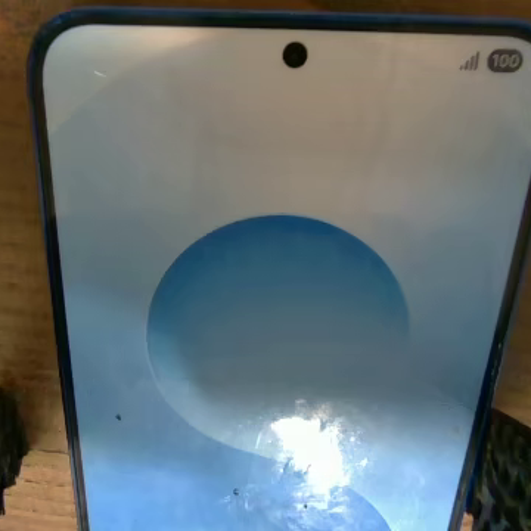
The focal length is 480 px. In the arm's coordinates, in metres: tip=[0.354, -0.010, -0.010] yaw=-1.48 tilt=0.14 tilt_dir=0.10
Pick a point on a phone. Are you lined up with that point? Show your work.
Phone: at (297, 157)
Going straight down, the gripper lands at: (235, 435)
Gap right in the picture ≈ 0.009 m
Gap up in the picture ≈ 0.055 m
Picture right, in the arm's axes = (cos(yaw), sin(yaw)) = (cos(-1.48), sin(-1.48)) = (0.091, -0.996)
Picture up, in the arm's axes = (-sin(yaw), cos(yaw)) = (0.996, 0.091)
Move = gap right * picture right + gap up * picture up = 0.009 * (0.091, -0.996) + 0.055 * (0.996, 0.091) = (0.056, -0.004) m
New position = tip + move = (0.354, -0.010) + (0.056, -0.004) = (0.410, -0.014) m
Distance to move = sqrt(0.056^2 + (-0.004)^2) = 0.056 m
Lined up (within 0.02 m)? 0.056 >= 0.02, so no
